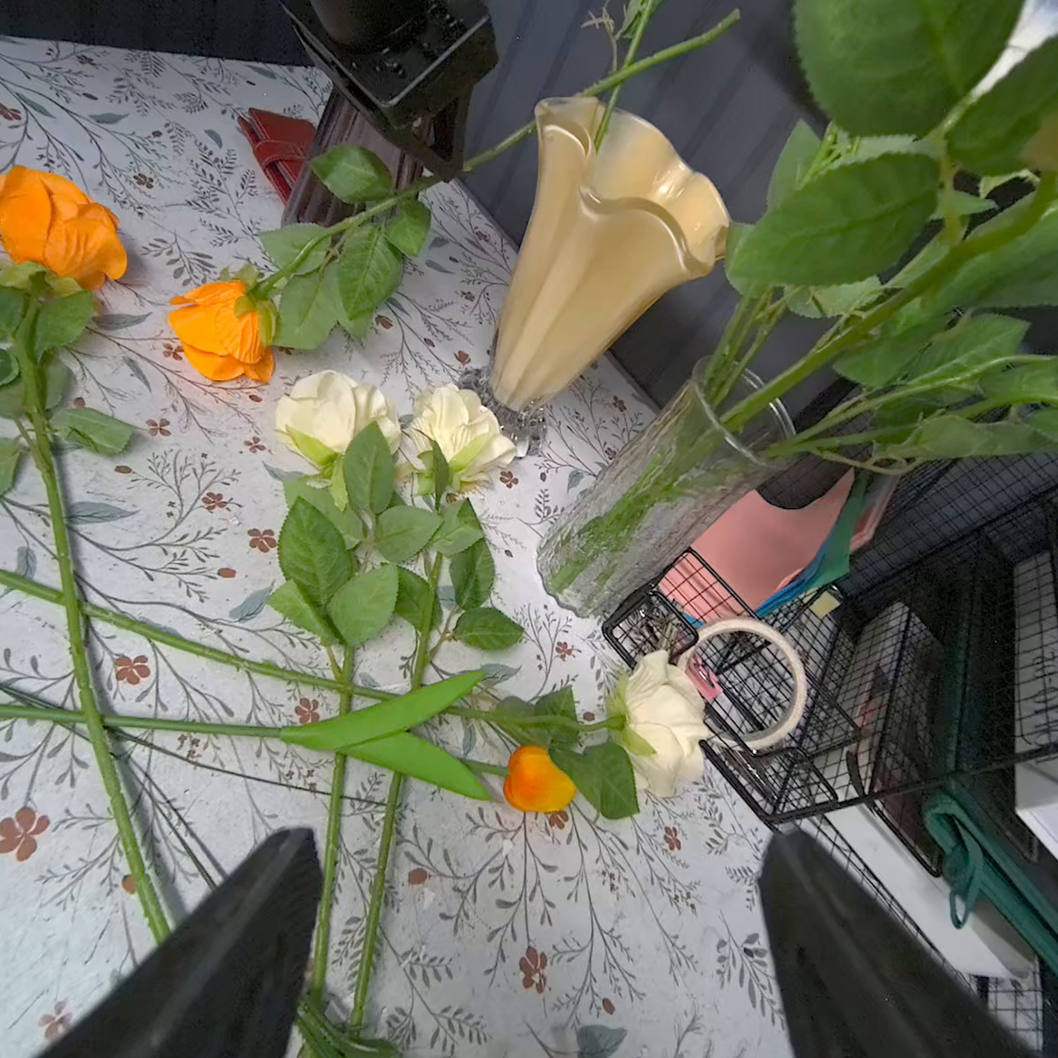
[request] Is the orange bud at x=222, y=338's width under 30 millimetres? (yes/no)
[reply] no
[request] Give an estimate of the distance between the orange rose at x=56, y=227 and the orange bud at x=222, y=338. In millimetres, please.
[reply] 105 millimetres
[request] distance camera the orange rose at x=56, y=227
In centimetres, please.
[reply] 36.1 centimetres
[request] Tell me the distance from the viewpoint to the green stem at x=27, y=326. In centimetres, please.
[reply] 34.7 centimetres
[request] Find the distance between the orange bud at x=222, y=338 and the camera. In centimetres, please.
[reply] 38.9 centimetres
